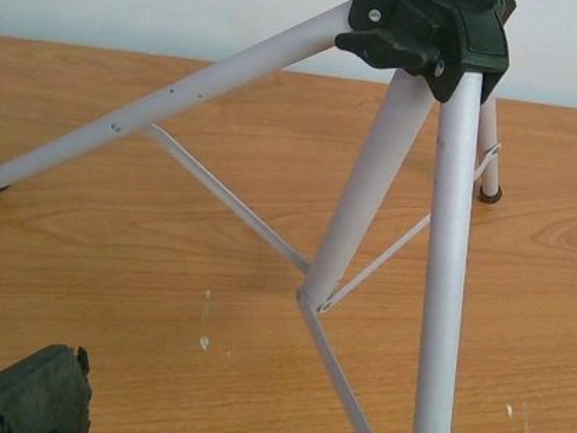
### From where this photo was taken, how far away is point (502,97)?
600 millimetres.

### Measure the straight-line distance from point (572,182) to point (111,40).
469 millimetres.

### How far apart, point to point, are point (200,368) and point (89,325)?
71 millimetres.

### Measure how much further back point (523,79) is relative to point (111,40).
77 millimetres.

